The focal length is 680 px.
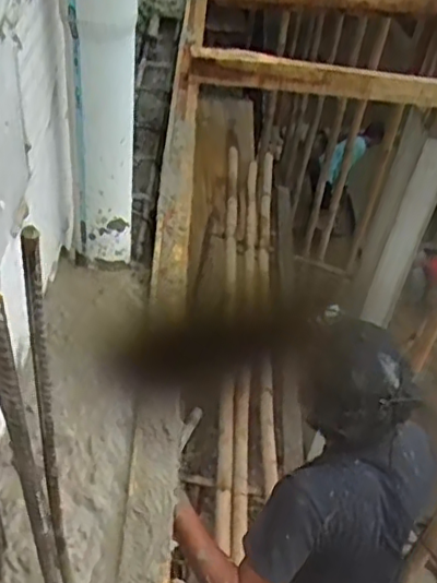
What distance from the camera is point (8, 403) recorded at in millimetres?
347

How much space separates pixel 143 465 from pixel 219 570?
2.078 ft

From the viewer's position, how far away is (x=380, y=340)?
4.112ft

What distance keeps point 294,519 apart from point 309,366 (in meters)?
0.301

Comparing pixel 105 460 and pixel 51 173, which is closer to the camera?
pixel 105 460

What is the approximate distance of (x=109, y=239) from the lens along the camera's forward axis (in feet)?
3.230

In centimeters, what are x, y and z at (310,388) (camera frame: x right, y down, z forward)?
(17.1, 17.9, 126.5)

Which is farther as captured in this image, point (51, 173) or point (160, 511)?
point (51, 173)

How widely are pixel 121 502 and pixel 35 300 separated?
433 millimetres

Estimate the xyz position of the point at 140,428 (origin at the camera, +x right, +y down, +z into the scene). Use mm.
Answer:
(-93, 164, 806)

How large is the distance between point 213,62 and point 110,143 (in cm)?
49.2

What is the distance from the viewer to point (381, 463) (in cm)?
131.0

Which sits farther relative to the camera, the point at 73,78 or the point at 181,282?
the point at 181,282

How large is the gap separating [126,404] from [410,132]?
85.90 inches

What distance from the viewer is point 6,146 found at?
26.74 inches

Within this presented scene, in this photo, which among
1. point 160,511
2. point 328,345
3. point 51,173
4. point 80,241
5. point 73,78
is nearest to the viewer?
point 160,511

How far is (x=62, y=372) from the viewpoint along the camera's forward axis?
0.868 meters

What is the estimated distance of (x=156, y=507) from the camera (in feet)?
2.396

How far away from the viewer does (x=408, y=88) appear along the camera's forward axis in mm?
1340

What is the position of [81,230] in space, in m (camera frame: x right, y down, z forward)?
(-0.198, -0.087, 0.989)

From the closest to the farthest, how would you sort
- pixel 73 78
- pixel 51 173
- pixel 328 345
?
pixel 73 78
pixel 51 173
pixel 328 345

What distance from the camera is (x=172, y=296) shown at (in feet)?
3.312

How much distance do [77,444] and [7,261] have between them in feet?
0.759
